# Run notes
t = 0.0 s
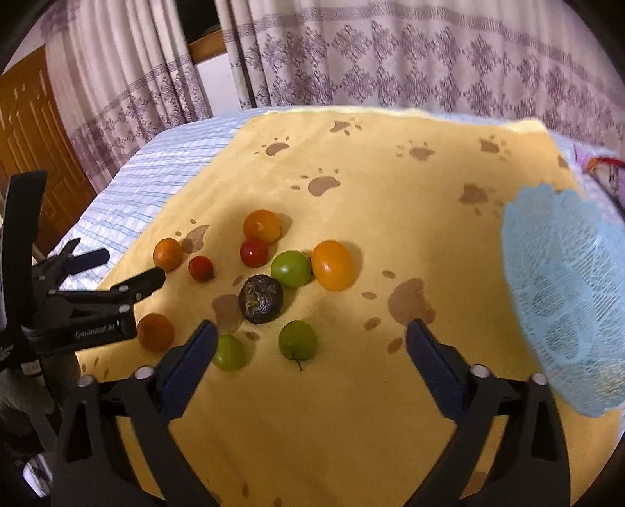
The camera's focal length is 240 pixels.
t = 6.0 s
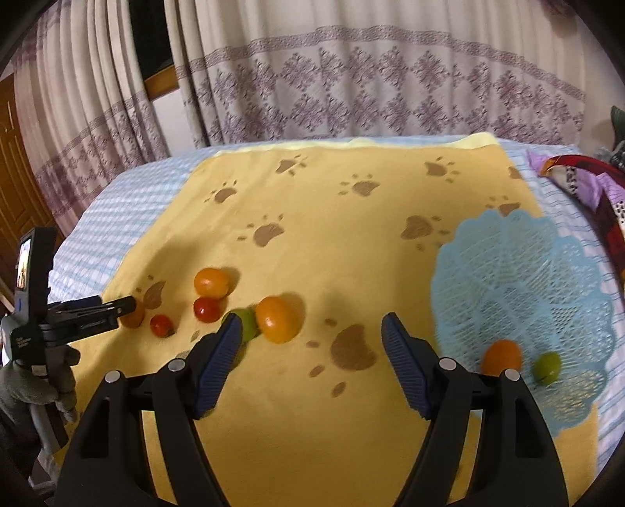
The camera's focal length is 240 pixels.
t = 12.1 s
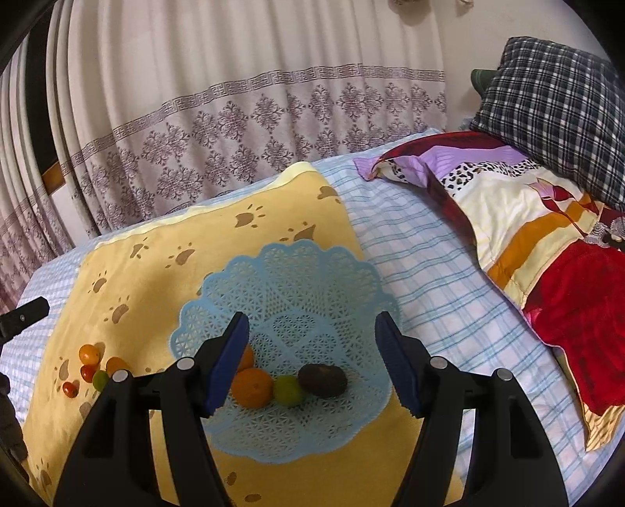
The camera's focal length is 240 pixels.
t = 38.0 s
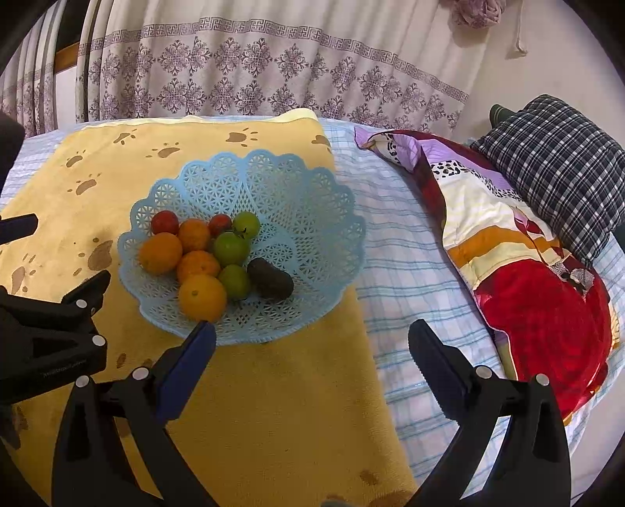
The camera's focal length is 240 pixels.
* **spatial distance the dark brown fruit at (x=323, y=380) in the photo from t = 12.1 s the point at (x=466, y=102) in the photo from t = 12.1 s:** 40.5 inches
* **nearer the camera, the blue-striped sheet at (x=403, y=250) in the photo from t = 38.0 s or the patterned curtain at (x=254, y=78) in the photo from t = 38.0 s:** the blue-striped sheet
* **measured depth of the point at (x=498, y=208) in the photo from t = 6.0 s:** 10.1 inches
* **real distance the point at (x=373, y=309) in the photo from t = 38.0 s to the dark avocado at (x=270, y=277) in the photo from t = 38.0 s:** 3.8 inches
